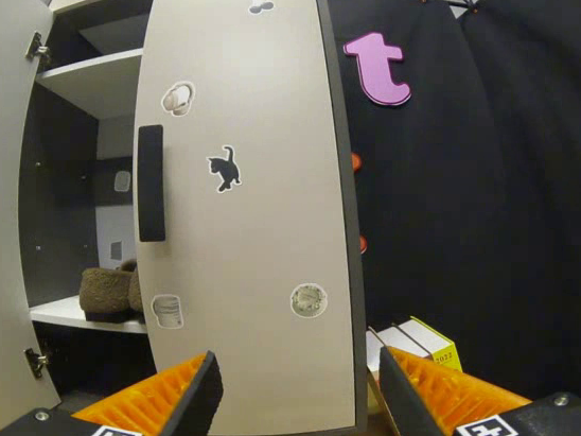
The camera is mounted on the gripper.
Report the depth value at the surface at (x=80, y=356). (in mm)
521 millimetres
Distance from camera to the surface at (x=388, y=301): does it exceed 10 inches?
yep
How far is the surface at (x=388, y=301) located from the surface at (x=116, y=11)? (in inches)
38.1 inches
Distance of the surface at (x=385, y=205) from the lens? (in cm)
83.8 centimetres
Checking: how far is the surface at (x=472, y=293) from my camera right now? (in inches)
31.5 inches
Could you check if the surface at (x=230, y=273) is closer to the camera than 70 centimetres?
yep
